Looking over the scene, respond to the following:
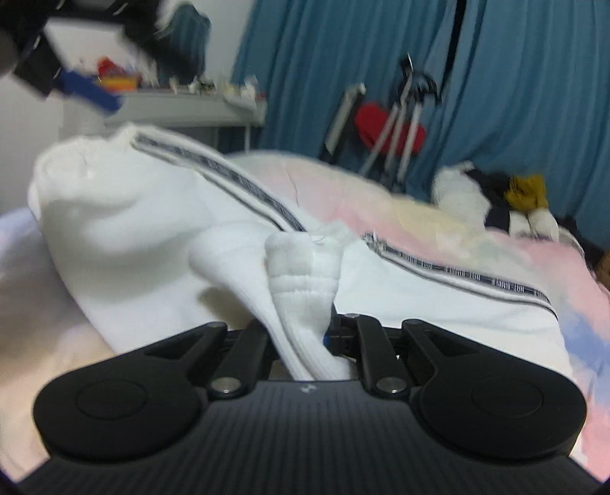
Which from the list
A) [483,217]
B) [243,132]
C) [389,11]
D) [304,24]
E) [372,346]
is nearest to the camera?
[372,346]

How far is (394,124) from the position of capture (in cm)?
138.2

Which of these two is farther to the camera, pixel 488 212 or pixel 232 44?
pixel 232 44

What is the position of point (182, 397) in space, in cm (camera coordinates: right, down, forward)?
(-2.7, 3.3, 4.8)

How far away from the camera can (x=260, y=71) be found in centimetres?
173.6

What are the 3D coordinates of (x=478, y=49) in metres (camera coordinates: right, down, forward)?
(0.934, -1.071, 1.098)

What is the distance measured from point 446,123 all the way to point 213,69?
1.552 metres

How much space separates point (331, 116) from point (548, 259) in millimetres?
1511

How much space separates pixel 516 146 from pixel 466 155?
1.032 feet

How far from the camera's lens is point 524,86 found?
3.448ft

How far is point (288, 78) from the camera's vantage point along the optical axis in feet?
5.460

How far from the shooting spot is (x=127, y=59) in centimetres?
106.0

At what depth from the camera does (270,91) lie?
1.755 meters

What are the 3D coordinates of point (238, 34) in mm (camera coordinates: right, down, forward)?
(-529, -1525, 1636)

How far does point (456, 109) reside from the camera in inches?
51.30

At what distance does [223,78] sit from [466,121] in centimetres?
164.7

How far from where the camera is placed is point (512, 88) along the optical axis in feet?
3.589

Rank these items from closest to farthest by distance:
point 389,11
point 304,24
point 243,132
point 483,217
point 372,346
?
point 372,346 < point 483,217 < point 389,11 < point 304,24 < point 243,132

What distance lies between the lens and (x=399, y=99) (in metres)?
1.246

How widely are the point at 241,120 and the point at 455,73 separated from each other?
1.274 meters

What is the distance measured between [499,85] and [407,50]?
1.859ft

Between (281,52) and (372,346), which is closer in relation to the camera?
(372,346)

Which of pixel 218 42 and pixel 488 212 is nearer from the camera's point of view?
pixel 488 212
